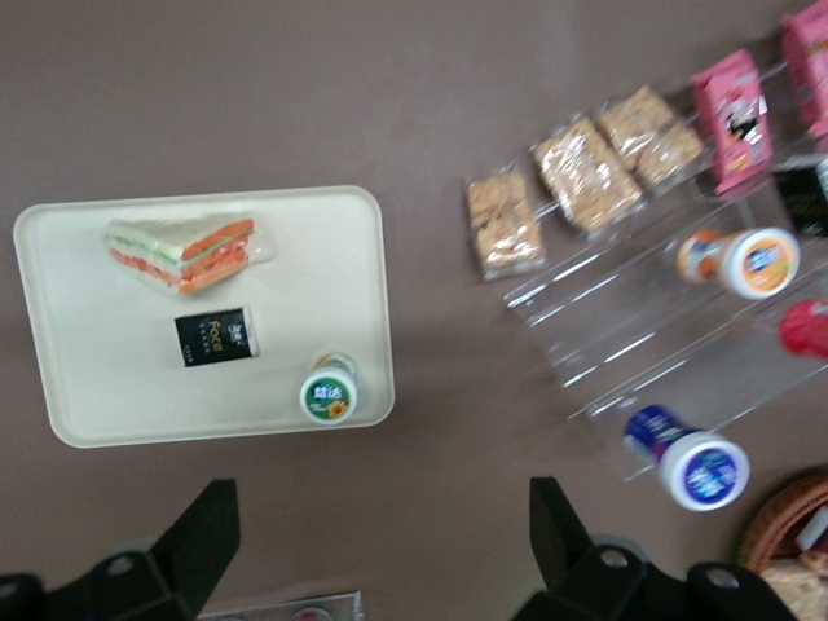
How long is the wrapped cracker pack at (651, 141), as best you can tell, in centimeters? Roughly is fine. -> 10 cm
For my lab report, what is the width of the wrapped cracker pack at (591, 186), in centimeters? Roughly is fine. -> 7 cm
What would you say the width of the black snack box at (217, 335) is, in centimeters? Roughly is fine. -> 5 cm
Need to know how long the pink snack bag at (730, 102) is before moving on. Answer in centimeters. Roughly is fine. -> 12 cm
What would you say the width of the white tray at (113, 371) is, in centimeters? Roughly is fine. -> 27 cm
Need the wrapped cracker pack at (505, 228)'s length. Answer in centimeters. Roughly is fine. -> 11 cm
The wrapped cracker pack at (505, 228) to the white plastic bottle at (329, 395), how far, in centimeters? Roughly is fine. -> 24 cm
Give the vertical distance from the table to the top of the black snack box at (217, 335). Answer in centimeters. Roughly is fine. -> 3 cm
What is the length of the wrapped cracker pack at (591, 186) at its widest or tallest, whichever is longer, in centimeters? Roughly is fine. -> 11 cm
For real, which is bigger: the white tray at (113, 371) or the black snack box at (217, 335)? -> the white tray
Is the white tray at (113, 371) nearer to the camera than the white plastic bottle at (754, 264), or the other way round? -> the white plastic bottle
